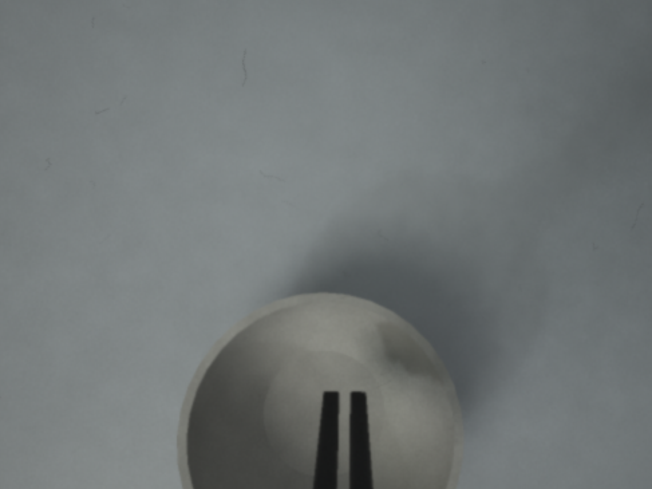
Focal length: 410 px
### Is point 506,20 farther from the camera than the bowl at 276,426, or is it the other way around?
point 506,20

### Can you tell how much farther the camera is from point 277,63 than from point 410,401, in centimetres? Just the number.
3.3

### What's the distance from my viewpoint to point 628,219, in centimetres? Just the number.
16.8

